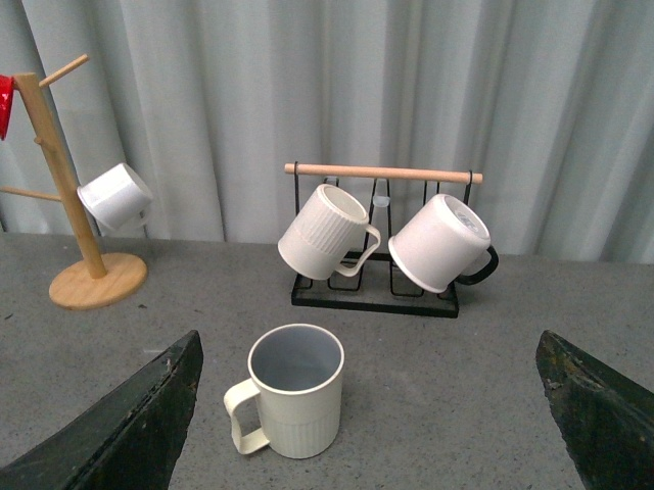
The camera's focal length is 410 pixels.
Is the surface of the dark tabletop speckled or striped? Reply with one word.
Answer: Speckled
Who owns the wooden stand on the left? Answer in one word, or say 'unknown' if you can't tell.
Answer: Unknown
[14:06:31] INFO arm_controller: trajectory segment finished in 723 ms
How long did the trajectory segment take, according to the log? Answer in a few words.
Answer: 723 ms
Distance from camera: which is greater, the point at <589, 376> or the point at <322, 218>? Use a full sentence.
Answer: For the point at <589, 376> versus the point at <322, 218>, the deeper object is the point at <322, 218>.
Can you tell how far the point at <239, 151> is from the camera? Use a full sentence.
Answer: In camera coordinates, the point at <239, 151> has a depth of 63.8 cm.
Are the camera and the cup at pixel <296, 393> less than 20 cm apart?
Answer: no
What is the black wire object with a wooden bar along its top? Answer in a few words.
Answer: A drying rack
